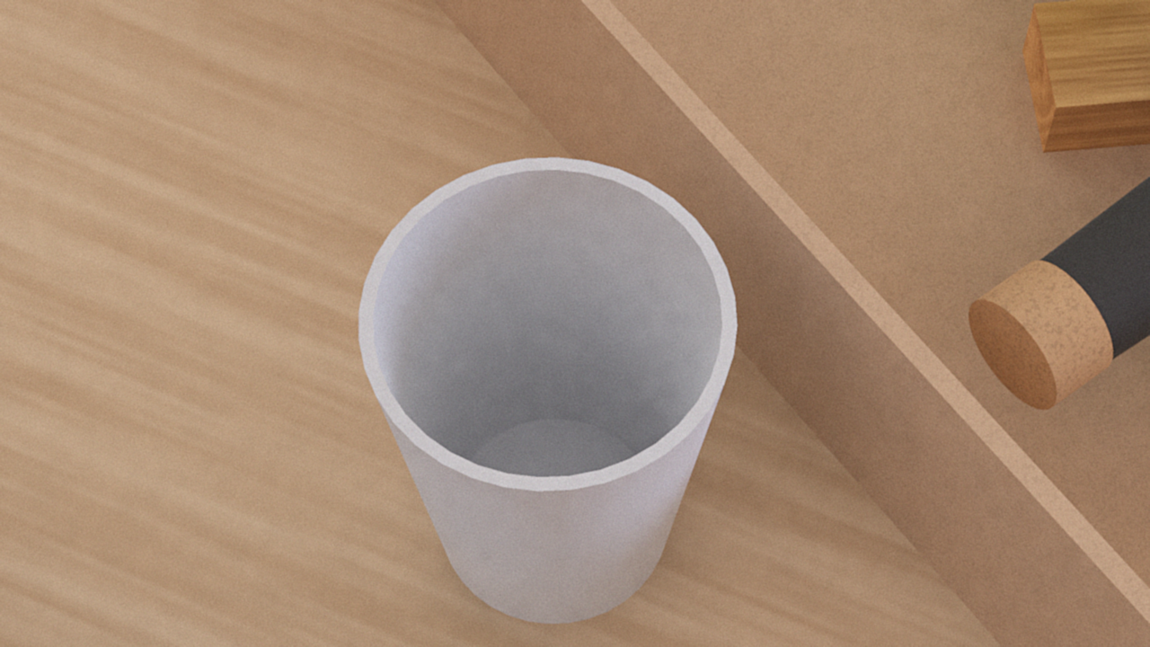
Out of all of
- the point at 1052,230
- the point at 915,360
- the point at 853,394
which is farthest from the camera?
the point at 1052,230

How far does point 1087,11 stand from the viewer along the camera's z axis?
670mm

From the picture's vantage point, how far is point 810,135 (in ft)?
2.224

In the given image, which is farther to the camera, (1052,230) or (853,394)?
(1052,230)

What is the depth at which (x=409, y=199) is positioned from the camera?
67.3 centimetres

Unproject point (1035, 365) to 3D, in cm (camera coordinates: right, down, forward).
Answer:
(10.4, 0.9, 59.7)

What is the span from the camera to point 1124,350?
60.6 centimetres

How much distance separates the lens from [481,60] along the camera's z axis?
0.693m

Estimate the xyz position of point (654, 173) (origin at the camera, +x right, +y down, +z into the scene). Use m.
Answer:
(0.019, -0.036, 0.634)

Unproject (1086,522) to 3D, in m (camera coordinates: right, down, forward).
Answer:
(0.106, 0.041, 0.548)

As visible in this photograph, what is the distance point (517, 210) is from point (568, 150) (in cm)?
11.0

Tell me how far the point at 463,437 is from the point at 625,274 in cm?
6.8

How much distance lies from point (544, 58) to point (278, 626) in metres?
0.154

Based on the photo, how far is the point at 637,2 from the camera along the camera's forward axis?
0.698 metres

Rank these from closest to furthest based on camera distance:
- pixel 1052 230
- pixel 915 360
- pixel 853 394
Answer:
1. pixel 915 360
2. pixel 853 394
3. pixel 1052 230

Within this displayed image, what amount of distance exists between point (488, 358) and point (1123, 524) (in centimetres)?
15.6

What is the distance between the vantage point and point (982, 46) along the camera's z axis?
69.1 centimetres

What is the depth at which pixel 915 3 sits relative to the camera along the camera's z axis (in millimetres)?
697

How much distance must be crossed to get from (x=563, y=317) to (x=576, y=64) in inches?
2.75

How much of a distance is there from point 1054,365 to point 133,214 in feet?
0.777

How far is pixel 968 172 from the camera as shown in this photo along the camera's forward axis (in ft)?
2.206
